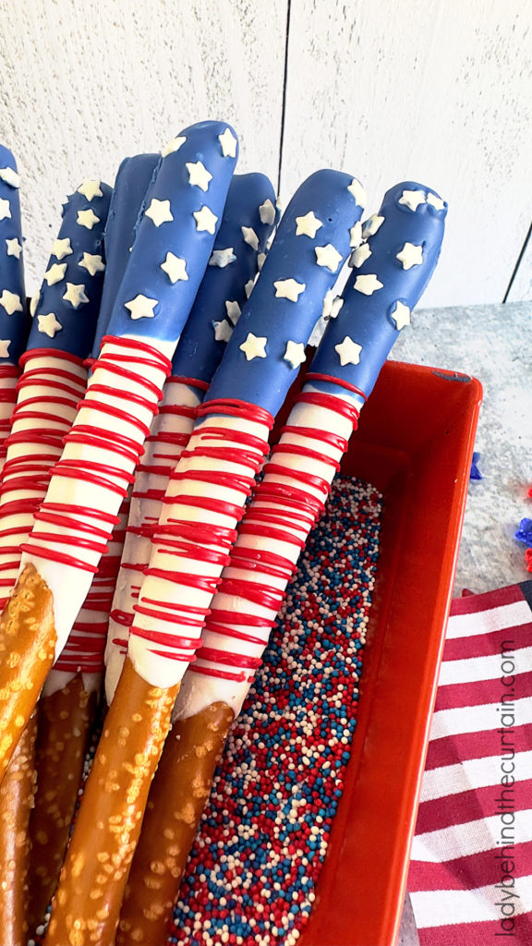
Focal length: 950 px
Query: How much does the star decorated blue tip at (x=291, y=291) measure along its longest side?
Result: ~0.051 m
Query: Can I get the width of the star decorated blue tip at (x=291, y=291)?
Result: ~0.014 m
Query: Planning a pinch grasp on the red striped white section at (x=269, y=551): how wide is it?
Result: ~0.013 m
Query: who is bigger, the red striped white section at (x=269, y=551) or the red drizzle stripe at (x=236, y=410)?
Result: the red striped white section
